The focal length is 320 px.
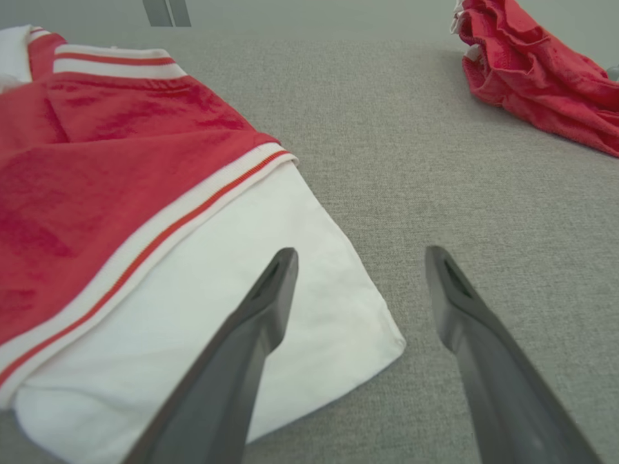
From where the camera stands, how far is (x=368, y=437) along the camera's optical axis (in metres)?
0.112

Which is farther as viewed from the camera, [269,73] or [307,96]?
[269,73]

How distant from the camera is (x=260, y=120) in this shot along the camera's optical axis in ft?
0.711

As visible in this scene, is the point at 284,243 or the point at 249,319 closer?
the point at 249,319

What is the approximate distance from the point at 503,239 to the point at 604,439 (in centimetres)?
9.3

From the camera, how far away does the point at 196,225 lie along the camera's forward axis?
0.152 m

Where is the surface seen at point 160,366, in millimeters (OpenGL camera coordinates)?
(-51, -47, -115)

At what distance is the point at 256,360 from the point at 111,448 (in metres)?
0.068

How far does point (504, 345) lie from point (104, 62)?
0.219m

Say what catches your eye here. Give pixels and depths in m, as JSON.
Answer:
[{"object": "white sleeve", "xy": [181, 290], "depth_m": 0.135}]

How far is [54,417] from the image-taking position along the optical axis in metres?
0.103

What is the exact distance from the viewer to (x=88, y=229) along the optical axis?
143 mm

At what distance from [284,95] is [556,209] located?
200mm

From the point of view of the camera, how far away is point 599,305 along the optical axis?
0.439ft

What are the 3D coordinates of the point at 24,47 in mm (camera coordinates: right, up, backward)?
(-207, 134, -242)

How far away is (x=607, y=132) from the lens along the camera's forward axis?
0.199 metres

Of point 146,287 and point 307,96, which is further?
point 307,96

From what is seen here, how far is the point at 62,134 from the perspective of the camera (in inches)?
6.85
